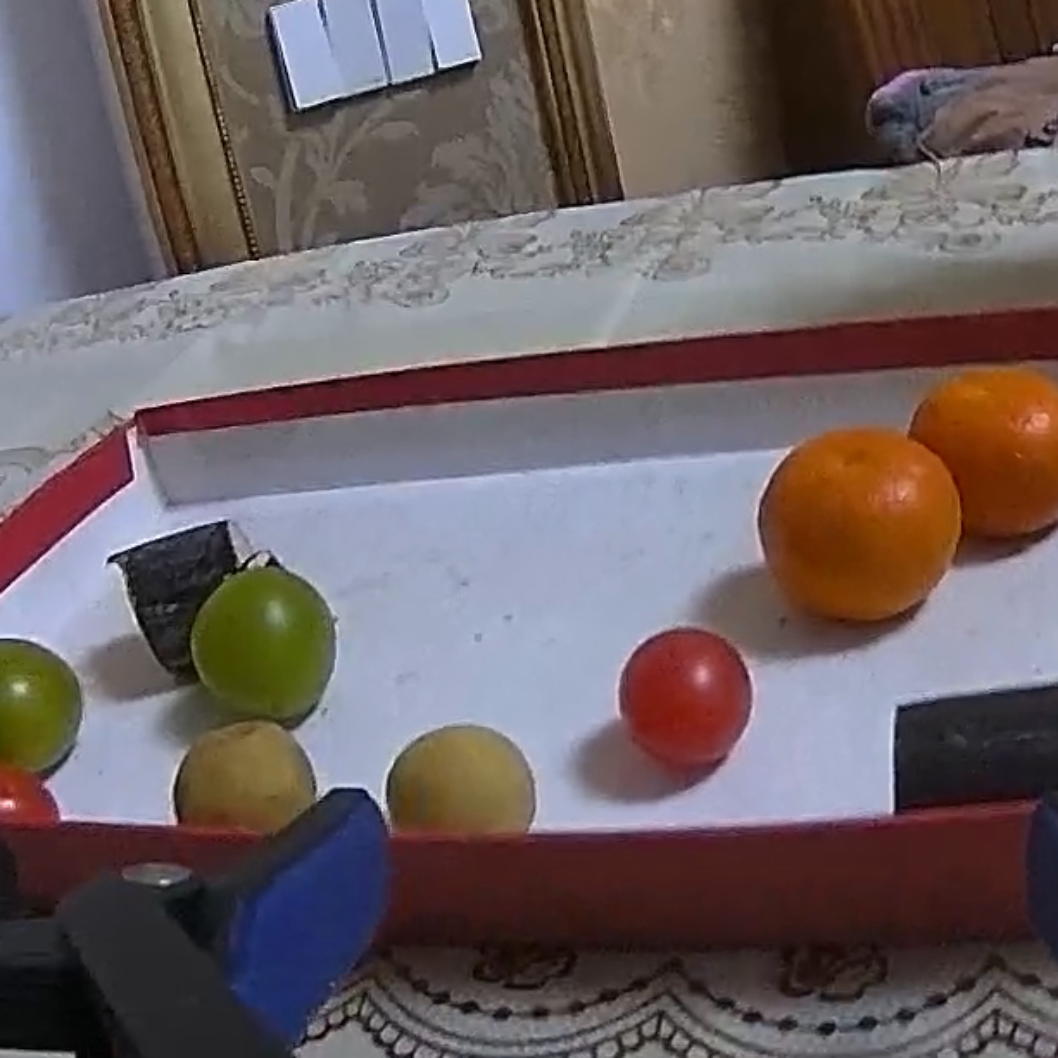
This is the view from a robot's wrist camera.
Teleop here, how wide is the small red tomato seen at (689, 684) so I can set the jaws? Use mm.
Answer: about 25 millimeters
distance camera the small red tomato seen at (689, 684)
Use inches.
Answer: about 9.4 inches
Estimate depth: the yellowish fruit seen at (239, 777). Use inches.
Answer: about 9.1 inches
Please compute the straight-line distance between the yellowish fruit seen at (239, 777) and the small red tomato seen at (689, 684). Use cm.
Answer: about 8.9 centimeters
